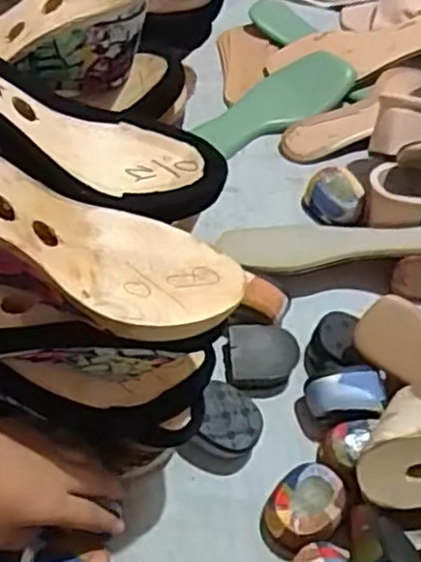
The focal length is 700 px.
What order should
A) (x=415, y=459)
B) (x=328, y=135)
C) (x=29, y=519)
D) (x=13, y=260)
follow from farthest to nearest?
1. (x=328, y=135)
2. (x=415, y=459)
3. (x=29, y=519)
4. (x=13, y=260)

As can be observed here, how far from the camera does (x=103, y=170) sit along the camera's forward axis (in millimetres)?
449

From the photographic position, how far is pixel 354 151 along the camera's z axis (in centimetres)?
79.3

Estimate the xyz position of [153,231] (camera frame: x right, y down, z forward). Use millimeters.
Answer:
(-36, -31, 434)

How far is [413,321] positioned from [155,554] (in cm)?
27.3

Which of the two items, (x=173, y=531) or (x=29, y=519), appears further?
(x=173, y=531)

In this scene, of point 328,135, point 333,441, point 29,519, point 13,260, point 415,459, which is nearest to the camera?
point 13,260

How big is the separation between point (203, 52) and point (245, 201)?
0.739 feet

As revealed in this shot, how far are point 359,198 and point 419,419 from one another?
0.268 m

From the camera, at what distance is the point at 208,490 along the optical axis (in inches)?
22.52

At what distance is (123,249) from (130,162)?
0.070 meters

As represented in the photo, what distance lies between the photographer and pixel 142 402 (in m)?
0.472

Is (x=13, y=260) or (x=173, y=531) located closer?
(x=13, y=260)

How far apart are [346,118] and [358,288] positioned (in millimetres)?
215

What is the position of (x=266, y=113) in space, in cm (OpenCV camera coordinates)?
(6.3, -19.3, 81.0)

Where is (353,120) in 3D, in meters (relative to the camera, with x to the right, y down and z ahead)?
(0.157, -0.179, 0.795)

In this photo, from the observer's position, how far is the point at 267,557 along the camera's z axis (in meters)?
0.547

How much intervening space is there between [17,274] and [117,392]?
12.8cm

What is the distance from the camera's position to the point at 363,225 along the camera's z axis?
718 mm

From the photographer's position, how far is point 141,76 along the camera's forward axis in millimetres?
522

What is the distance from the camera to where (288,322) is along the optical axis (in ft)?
2.196

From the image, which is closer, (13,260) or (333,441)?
(13,260)

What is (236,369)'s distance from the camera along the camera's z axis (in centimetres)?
61.0
